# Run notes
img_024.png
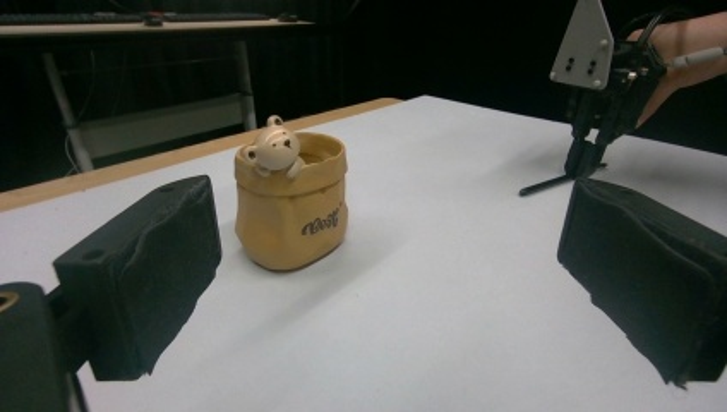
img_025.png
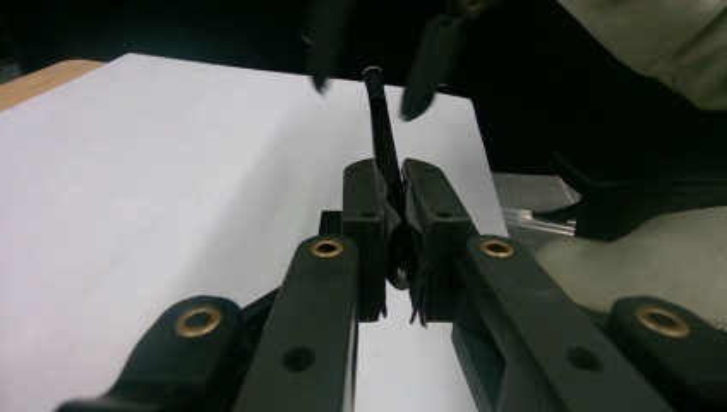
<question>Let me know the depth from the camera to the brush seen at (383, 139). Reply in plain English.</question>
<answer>The camera is 13.5 centimeters from the brush seen at (383, 139).</answer>
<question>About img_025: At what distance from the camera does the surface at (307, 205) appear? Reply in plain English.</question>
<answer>Around 30.9 centimeters.</answer>
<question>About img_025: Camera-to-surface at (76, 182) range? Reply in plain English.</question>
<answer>Approximately 30.3 centimeters.</answer>
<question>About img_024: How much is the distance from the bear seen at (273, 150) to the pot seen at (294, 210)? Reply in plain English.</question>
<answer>They're about 4.6 centimeters apart.</answer>
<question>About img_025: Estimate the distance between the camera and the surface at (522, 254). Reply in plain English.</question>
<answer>I'd estimate 7.5 centimeters.</answer>
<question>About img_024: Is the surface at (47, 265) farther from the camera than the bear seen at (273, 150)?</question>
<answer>Yes</answer>
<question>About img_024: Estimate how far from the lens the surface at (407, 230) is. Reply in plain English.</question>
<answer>The surface at (407, 230) sits about 31.9 centimeters away.</answer>
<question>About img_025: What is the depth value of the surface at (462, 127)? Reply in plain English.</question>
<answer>46.5 centimeters from the camera.</answer>
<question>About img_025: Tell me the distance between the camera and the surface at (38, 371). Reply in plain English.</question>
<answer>I'd say 18.3 centimeters.</answer>
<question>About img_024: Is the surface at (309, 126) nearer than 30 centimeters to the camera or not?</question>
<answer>No</answer>
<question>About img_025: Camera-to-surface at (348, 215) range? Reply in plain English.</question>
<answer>Close to 8.6 centimeters.</answer>
